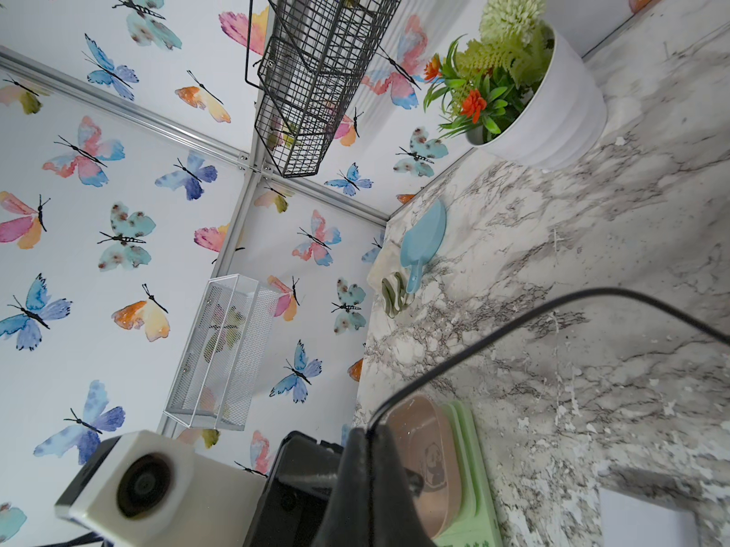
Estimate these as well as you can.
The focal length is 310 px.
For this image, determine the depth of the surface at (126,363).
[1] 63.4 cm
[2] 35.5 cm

1

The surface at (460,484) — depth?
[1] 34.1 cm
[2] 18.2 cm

1

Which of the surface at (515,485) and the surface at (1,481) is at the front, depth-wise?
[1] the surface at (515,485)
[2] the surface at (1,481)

1

